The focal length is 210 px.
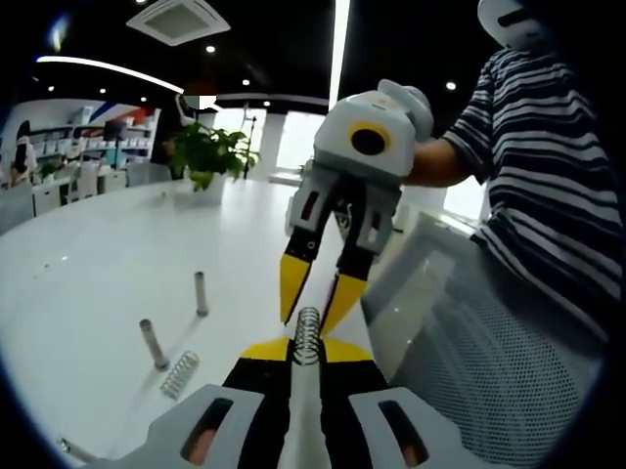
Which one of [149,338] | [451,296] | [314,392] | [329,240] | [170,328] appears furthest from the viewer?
[329,240]

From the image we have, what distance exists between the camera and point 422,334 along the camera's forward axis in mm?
217

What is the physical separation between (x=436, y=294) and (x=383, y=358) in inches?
4.45

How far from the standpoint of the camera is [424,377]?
0.17 meters

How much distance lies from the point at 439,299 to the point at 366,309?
137 millimetres

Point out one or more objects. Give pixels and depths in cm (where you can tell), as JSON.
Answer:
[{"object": "striped shirt", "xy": [539, 148]}, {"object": "potted plant", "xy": [205, 150], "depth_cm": 63.5}]

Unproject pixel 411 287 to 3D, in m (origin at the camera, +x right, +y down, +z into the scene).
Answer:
(0.149, 0.067, 0.275)

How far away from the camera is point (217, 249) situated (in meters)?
0.40

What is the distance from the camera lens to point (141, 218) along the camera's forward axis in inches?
18.54

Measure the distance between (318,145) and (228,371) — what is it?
213 millimetres

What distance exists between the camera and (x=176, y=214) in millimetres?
561

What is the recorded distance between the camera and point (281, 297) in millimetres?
137

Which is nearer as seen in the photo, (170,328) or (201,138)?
(170,328)

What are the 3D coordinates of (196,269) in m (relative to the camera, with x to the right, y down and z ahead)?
(-0.192, 0.045, 0.310)

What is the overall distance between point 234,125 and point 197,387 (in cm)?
519.0

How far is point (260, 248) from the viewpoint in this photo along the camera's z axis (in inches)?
17.39

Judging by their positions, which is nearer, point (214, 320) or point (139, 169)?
point (214, 320)

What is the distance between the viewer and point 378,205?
0.16m
